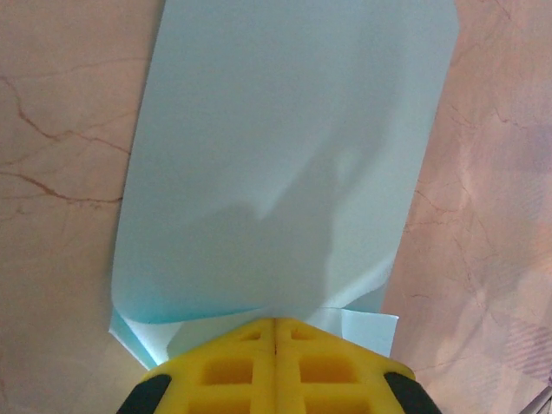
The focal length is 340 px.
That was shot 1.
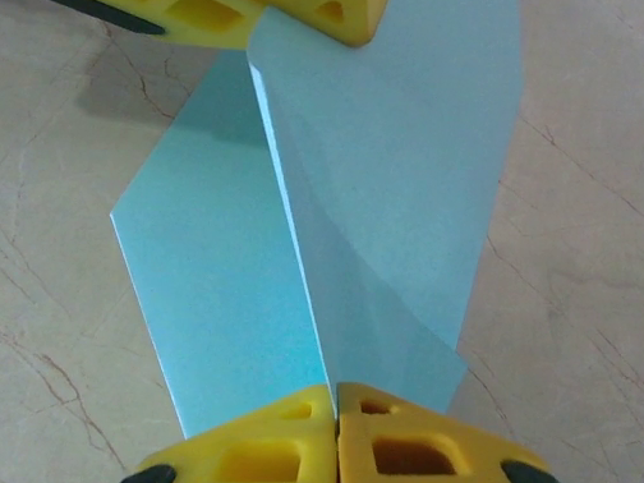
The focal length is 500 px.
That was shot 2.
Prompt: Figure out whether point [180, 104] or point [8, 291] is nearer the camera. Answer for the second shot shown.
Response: Point [8, 291]

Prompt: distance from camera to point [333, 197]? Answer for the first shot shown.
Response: About 10.2 centimeters

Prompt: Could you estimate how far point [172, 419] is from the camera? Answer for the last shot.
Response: About 11.7 centimeters

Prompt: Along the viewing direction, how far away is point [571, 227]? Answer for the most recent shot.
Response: About 16.0 centimeters

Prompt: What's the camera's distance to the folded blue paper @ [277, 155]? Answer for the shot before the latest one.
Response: About 8.5 centimeters

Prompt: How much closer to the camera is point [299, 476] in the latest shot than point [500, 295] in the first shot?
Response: 18.8 centimeters

